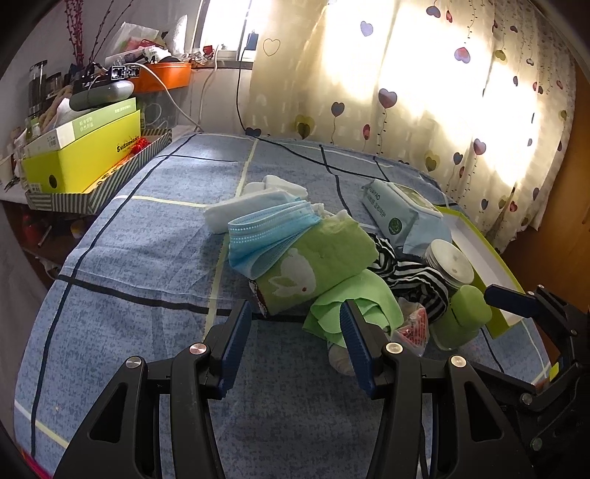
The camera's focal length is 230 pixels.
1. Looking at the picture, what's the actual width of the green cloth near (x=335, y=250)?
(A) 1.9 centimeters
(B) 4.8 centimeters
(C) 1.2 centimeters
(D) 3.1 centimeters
B
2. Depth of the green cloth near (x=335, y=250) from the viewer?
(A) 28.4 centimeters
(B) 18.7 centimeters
B
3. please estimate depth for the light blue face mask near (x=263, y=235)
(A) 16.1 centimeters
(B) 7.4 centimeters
A
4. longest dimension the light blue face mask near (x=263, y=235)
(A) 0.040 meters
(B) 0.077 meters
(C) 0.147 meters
B
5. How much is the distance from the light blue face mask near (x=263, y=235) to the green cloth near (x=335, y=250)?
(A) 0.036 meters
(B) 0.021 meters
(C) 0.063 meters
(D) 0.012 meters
C
